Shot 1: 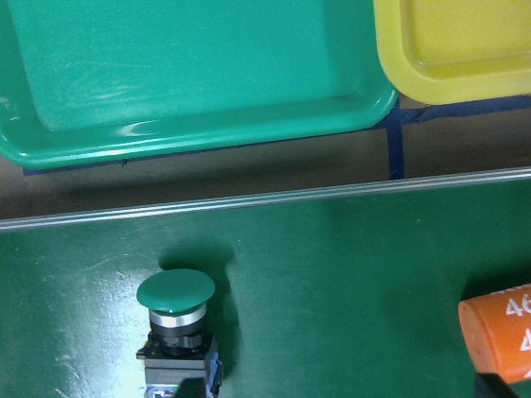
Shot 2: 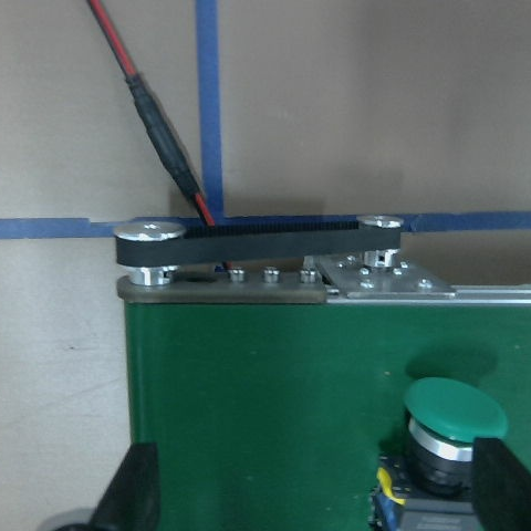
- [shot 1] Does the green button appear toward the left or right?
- left
